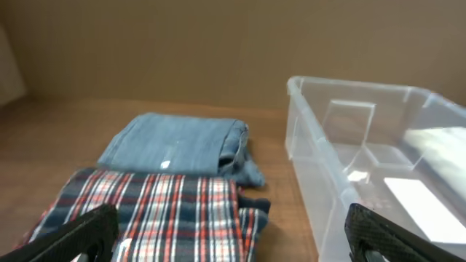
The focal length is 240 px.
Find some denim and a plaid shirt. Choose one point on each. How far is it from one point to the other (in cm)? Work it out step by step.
Denim: pixel (165, 144), depth: about 38.5 cm
Plaid shirt: pixel (183, 224), depth: about 25.4 cm
Difference across the image: about 9.8 cm
Depth difference = 38.5 - 25.4 = 13.1 cm
Straight-line distance = sqrt(difference across the image^2 + depth difference^2) = sqrt(9.8^2 + 13.1^2) = 16.4 cm
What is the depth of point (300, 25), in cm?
53.0
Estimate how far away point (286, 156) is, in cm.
46.5
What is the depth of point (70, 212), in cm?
26.6
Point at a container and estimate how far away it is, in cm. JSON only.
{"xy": [376, 141], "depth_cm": 50.6}
